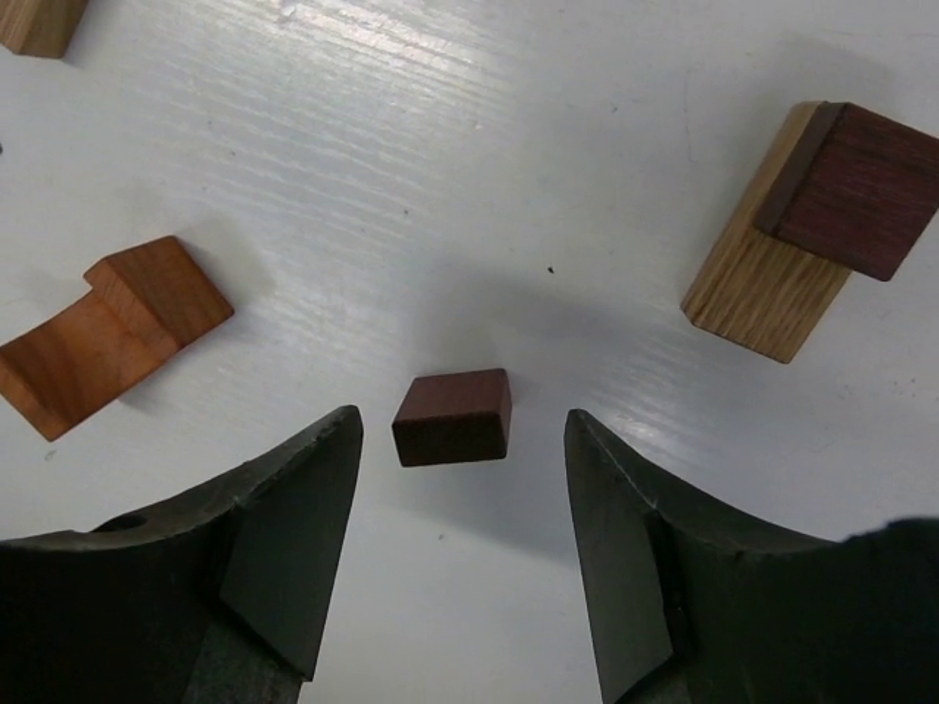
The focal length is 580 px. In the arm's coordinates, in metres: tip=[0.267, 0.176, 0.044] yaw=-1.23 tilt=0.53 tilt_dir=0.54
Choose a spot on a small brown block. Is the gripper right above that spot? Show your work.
Small brown block: at (455, 417)
Where the gripper would land: (462, 414)
Error right in the image ≈ -0.001 m
Error up in the image ≈ -0.001 m
Image right, in the arm's axes = (cos(yaw), sin(yaw)) = (cos(-1.23), sin(-1.23)) = (0.334, -0.942)
Image up, in the arm's axes = (-sin(yaw), cos(yaw)) = (0.942, 0.334)
Move = error right × image right + error up × image up = -0.001 × (0.334, -0.942) + (-0.001) × (0.942, 0.334) = (-0.001, 0.001) m
New position = tip + move = (0.267, 0.176) + (-0.001, 0.001) = (0.266, 0.177) m
Length of the move = √((-0.001)² + 0.001²) = 0.001 m
Lined up (within 0.02 m)? 0.001 < 0.02, so yes
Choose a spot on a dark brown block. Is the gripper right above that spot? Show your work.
Dark brown block: at (853, 198)
Where the gripper would land: (462, 414)
Error right in the image ≈ 0.085 m
Error up in the image ≈ 0.058 m
Image right, in the arm's axes = (cos(yaw), sin(yaw)) = (cos(-1.23), sin(-1.23)) = (0.334, -0.942)
Image up, in the arm's axes = (-sin(yaw), cos(yaw)) = (0.942, 0.334)
Move = error right × image right + error up × image up = 0.085 × (0.334, -0.942) + 0.058 × (0.942, 0.334) = (0.083, -0.061) m
New position = tip + move = (0.267, 0.176) + (0.083, -0.061) = (0.350, 0.115) m
Length of the move = √(0.083² + (-0.061)²) = 0.103 m
Lined up (within 0.02 m)? 0.103 ≥ 0.02, so no
